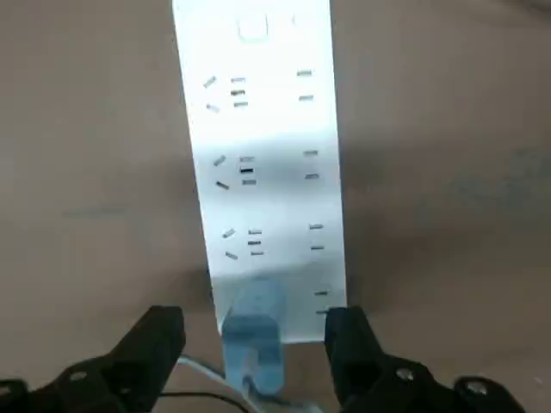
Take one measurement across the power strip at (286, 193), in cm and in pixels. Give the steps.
Physical size: about 8.0 cm
Edge pixels: (199, 199), (341, 190)
Size in the image = sqrt((341 - 199)^2 + (199 - 190)^2) = 142 px
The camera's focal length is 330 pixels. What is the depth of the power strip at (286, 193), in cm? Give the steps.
Distance from the camera = focal length * physical size / size in the image = 330 * 8.0 / 142 = 18.6 cm
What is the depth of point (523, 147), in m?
0.204
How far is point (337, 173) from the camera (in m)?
0.186
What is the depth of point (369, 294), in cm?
22.4
